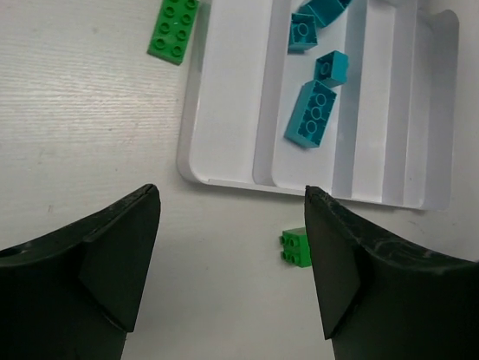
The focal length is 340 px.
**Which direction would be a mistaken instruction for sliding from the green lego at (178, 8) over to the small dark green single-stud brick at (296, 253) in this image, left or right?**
left

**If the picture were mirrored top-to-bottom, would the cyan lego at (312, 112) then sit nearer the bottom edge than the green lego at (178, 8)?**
no

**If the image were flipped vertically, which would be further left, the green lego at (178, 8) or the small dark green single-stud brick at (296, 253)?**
the green lego

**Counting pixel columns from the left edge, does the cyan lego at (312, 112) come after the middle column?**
yes

